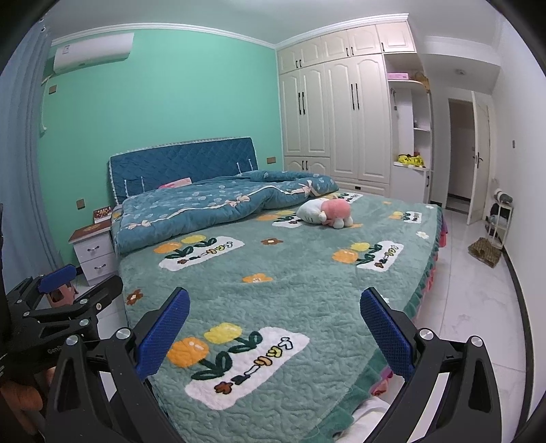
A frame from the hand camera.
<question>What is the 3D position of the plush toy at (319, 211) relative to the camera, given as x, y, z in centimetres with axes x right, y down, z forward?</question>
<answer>[21.4, -8.8, 94.3]</answer>
